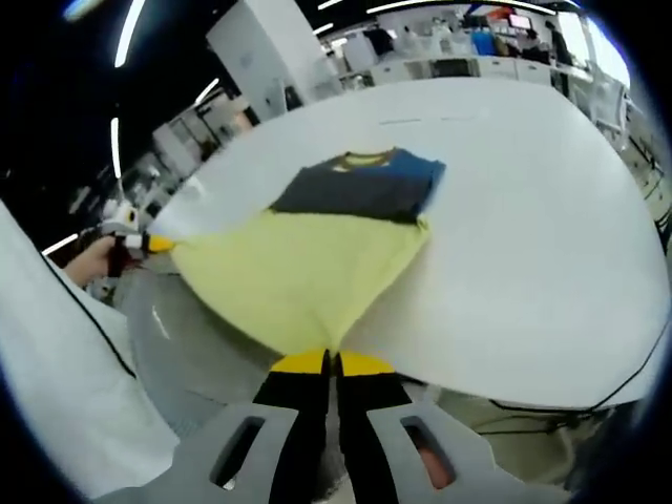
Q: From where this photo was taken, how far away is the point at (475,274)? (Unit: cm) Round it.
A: 21 cm.
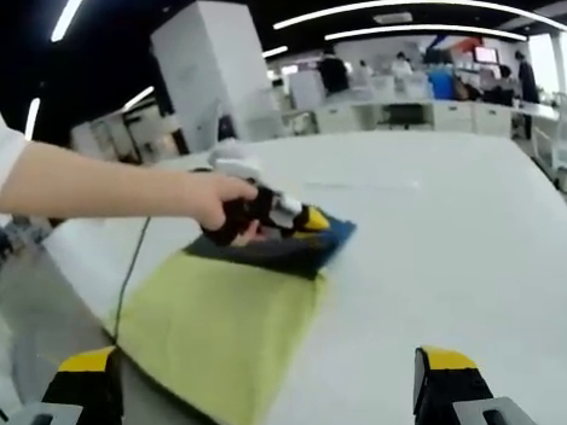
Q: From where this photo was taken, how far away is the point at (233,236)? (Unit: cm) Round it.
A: 32 cm.
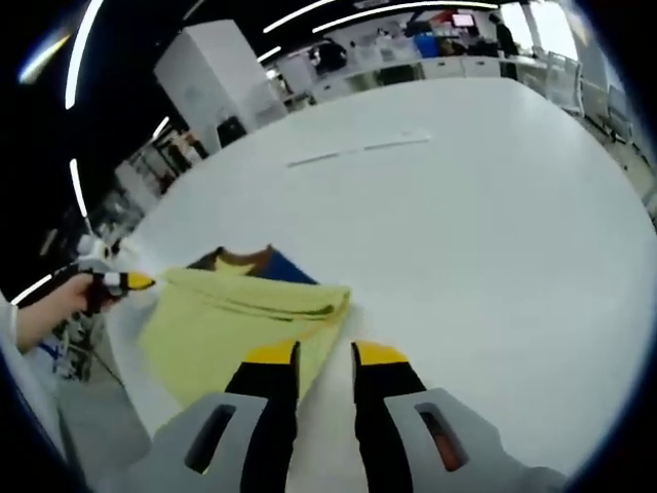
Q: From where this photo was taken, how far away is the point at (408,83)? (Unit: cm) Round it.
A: 64 cm.
